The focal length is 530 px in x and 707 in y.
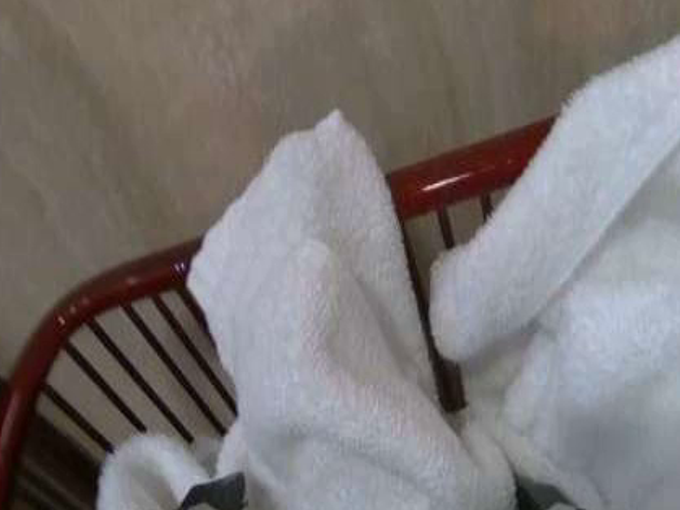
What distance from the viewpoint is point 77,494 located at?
37.8 centimetres

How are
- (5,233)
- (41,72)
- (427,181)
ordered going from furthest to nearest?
(5,233) > (41,72) > (427,181)

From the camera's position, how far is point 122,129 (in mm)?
258

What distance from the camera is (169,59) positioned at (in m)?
0.244

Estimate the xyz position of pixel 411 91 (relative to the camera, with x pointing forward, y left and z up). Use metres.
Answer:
(0.264, -0.035, 0.059)

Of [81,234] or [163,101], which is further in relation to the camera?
[81,234]

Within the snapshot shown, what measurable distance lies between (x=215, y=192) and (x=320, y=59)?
0.078m

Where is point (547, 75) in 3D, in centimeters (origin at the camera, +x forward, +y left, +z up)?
(26.6, -10.3, 6.6)

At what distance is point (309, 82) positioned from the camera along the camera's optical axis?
0.256 metres

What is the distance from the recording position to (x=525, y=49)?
0.846ft

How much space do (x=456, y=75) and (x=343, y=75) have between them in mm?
55

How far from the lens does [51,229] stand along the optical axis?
0.930ft

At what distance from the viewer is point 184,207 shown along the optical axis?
28.5cm

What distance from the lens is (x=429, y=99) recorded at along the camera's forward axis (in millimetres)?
267

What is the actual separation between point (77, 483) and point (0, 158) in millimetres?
200

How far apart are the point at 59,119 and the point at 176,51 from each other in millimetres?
63

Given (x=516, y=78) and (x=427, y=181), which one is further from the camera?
(x=516, y=78)
